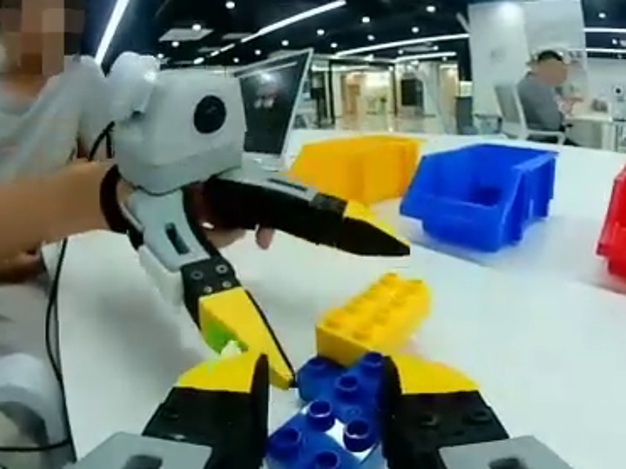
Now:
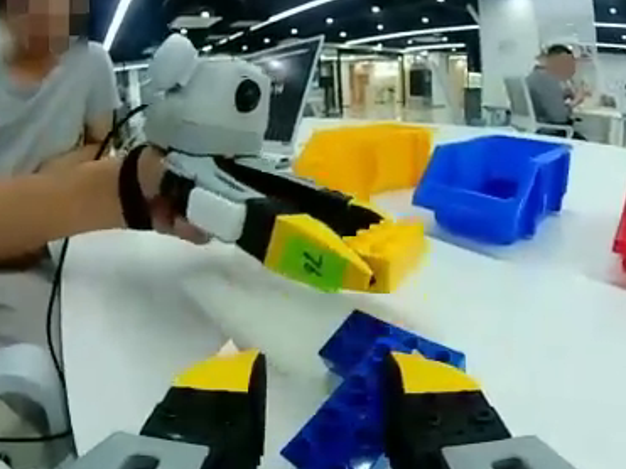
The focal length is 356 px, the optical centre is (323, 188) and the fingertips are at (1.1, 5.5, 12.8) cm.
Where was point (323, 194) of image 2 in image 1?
[315, 206]
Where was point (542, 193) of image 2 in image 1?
[527, 199]
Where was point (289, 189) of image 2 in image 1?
[279, 202]
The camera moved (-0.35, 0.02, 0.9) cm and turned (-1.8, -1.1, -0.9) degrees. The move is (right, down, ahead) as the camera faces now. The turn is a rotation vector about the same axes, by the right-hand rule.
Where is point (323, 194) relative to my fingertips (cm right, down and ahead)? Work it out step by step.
In image 1: (315, 206)
Lens distortion: small
With the camera's turn undone = (315, 206) rotated by (1.8, 1.1, 0.9) degrees = (322, 195)
Shift in x = 322 - 323 = -1 px, too small to triangulate
Depth by eye ~ 22.8 cm
Right of the camera = (x - centre x) * depth / focal length = (323 - 323) * 22.8 / 356 = 0.0 cm
Down from the camera = (y - centre y) * depth / focal length = (194 - 188) * 22.8 / 356 = 0.4 cm
From the fingertips = (right, down, depth) - fingertips = (0.0, 0.4, 22.8) - (1.1, 5.5, 12.8) = (-1.1, -5.1, 10.0) cm
Would the fingertips close on that exact spot? no
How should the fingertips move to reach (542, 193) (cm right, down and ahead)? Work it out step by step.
In image 1: (527, 199)
Lens distortion: too large to triangulate
Depth by eye ~ 28.6 cm
Right of the camera ~ 20.3 cm
Down from the camera ~ 0.5 cm
From the fingertips = (right, down, depth) - fingertips = (20.3, 0.5, 28.6) - (1.1, 5.5, 12.8) = (19.2, -5.0, 15.8) cm
Would the fingertips close on that exact spot? no
